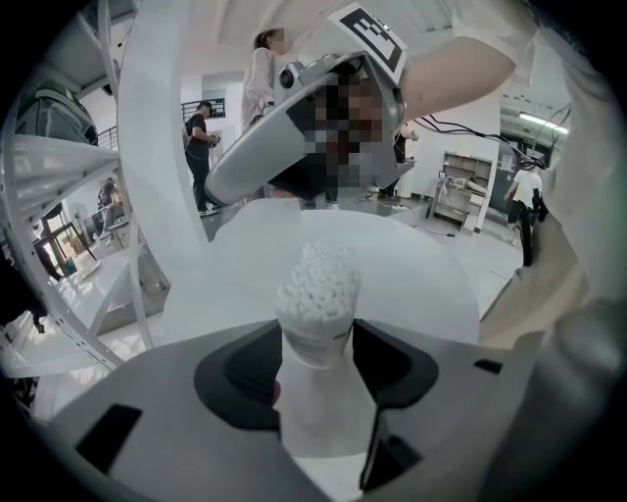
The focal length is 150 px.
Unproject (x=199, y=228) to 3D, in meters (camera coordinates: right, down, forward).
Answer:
(-0.531, -0.096, 0.574)

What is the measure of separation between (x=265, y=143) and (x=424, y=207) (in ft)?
9.937

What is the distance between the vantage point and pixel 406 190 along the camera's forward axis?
98.33 inches

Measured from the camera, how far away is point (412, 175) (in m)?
2.372

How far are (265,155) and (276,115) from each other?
0.024 meters

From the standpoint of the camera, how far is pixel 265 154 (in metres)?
0.072

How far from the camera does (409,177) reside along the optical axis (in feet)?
7.798

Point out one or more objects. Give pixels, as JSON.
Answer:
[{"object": "open swab container", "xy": [316, 314]}]

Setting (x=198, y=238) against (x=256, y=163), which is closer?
(x=256, y=163)

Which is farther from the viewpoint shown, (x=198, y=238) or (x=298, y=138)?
(x=198, y=238)

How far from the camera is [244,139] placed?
6.5cm

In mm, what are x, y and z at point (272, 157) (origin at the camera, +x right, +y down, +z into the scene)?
(-24, -53, 75)

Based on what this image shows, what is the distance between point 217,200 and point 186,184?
0.658 m

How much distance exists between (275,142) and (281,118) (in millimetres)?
14

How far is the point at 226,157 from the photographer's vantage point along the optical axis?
67mm

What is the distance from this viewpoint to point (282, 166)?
80mm

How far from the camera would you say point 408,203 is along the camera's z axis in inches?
87.53
